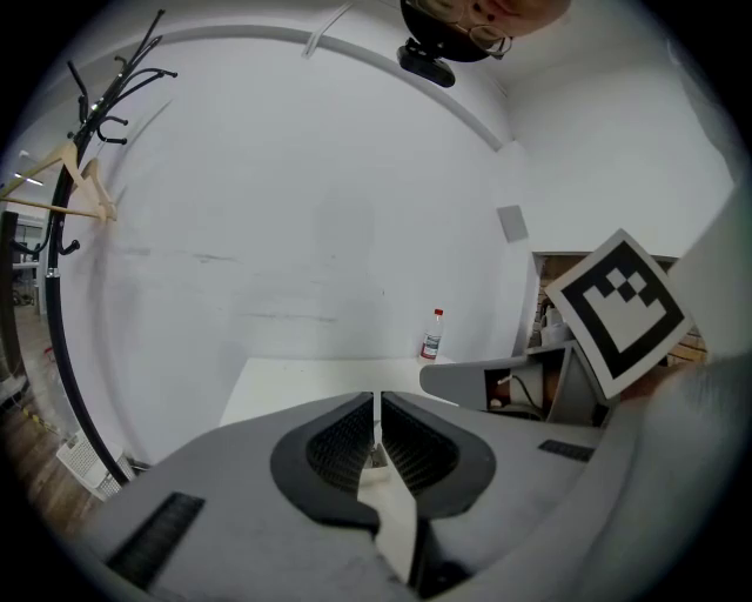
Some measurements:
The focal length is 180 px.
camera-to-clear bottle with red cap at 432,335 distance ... 64 centimetres
